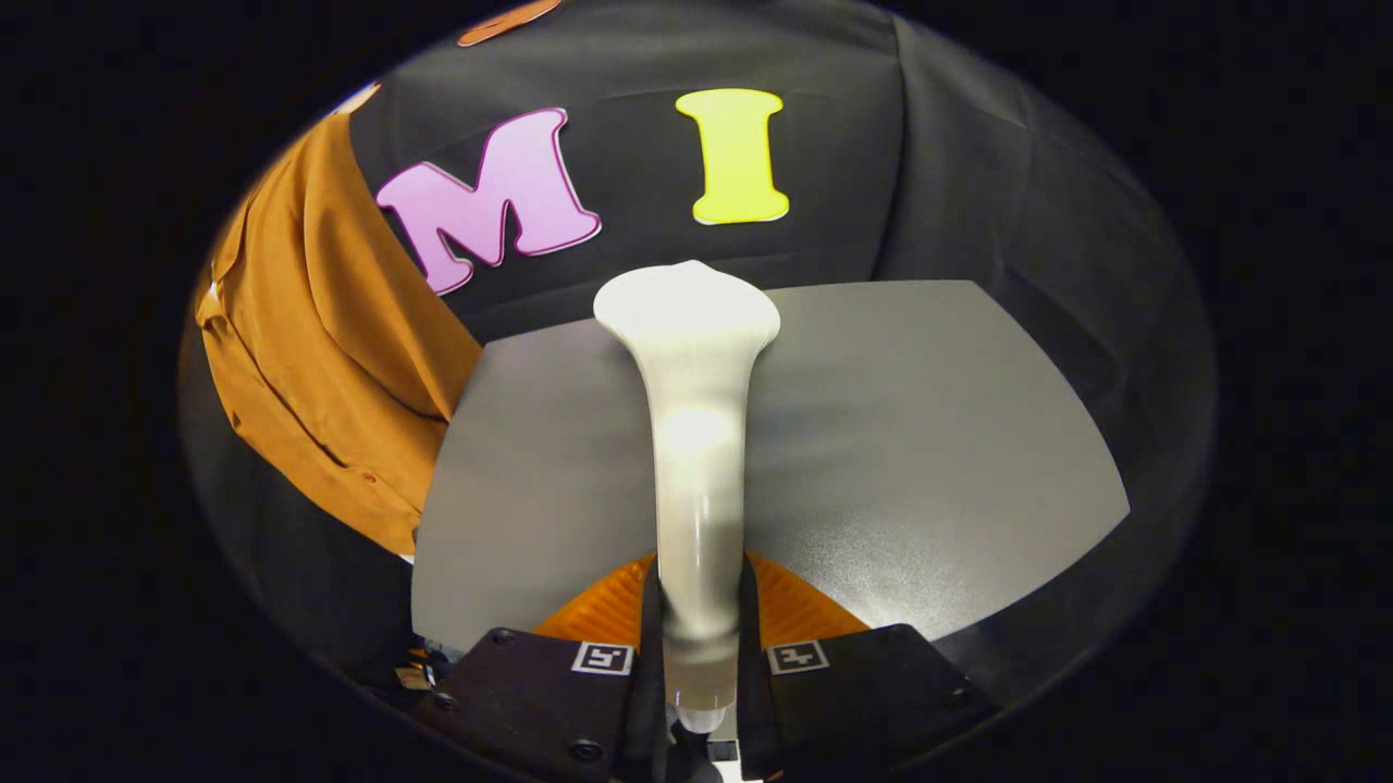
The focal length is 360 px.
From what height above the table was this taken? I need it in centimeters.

It's 17.1 cm up.

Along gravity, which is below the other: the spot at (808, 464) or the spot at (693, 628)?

It's the spot at (808, 464).

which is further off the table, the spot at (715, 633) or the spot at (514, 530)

The spot at (715, 633) is higher.

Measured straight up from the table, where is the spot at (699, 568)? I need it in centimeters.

Its height is 4.2 cm.

